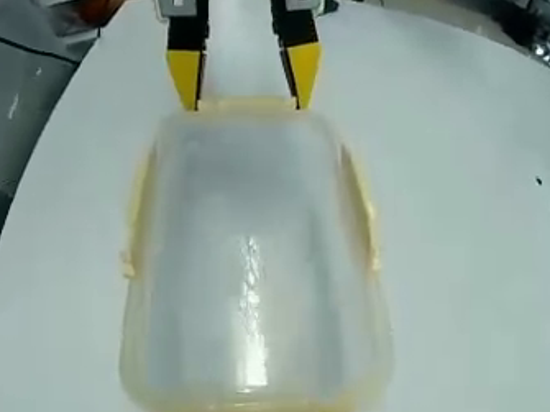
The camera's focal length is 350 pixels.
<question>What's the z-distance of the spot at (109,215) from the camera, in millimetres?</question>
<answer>254</answer>
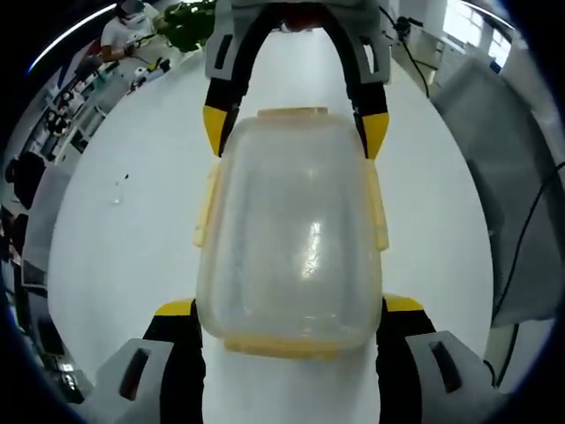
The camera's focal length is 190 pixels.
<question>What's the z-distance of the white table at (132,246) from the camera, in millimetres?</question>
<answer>193</answer>
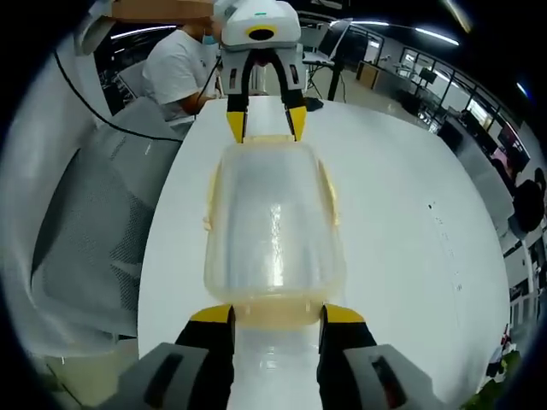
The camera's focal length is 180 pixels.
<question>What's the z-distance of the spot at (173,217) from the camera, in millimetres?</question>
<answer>268</answer>
